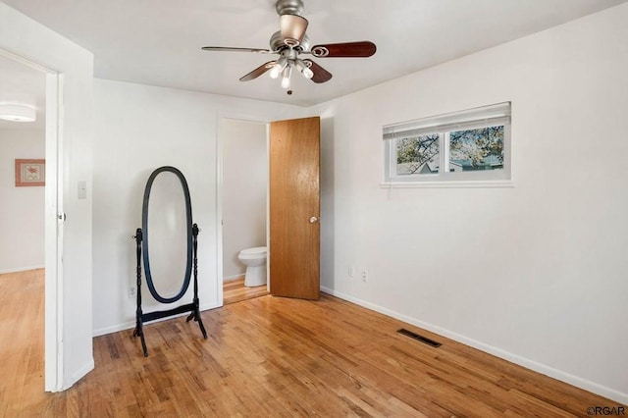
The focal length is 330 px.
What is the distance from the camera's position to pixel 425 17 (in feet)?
6.68

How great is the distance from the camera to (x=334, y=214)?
4004 millimetres

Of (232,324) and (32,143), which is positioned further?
(32,143)

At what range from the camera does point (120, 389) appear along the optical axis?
7.12 ft

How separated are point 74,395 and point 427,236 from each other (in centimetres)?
289

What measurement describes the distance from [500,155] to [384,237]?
133 centimetres

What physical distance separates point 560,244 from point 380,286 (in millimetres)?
1683

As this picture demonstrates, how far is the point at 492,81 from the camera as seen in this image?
253 cm

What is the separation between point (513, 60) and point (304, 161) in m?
2.23

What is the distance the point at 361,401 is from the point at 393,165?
7.21ft

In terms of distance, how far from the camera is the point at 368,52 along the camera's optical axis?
6.01 feet

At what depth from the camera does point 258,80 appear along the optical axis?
322cm

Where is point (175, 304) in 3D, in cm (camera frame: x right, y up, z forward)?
(-145, -100, 342)

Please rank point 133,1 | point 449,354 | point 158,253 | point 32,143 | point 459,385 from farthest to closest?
point 32,143 → point 158,253 → point 449,354 → point 459,385 → point 133,1

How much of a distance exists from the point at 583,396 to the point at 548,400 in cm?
25

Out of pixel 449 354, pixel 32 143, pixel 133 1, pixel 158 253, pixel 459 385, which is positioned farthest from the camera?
pixel 32 143

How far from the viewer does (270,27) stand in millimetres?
2148

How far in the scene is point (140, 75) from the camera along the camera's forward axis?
2.95 meters

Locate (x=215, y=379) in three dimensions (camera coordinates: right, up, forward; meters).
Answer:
(-0.68, -1.18, 2.28)

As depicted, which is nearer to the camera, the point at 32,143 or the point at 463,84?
the point at 463,84

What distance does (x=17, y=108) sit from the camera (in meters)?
3.92

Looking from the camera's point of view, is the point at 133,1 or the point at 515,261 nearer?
the point at 133,1

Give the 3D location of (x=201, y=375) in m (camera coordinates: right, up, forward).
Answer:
(-0.80, -1.18, 2.33)
